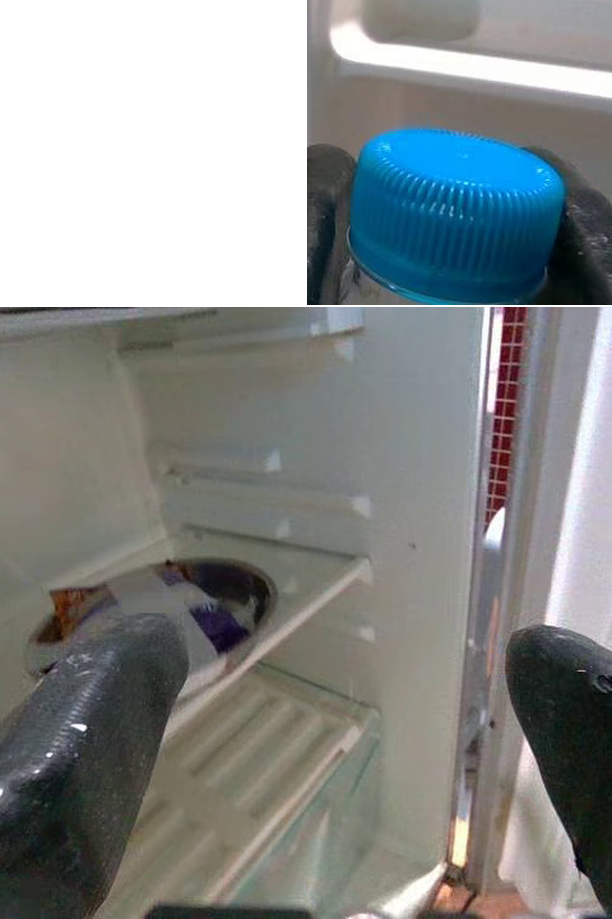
Question: How far is point column 492, row 304 from me, looking through this camera? No need to be exact. Reply in plain English.
Answer: The depth of point column 492, row 304 is 7 centimetres.

Question: Tell me the distance from the viewpoint to point column 335, row 2. No need to be exact. Reply in plain English.
Answer: The range from the camera to point column 335, row 2 is 21 centimetres.

Question: Give me the range from the camera to point column 458, row 235. No need to be exact. Reply in plain English.
Answer: Point column 458, row 235 lies at roughly 6 centimetres from the camera.

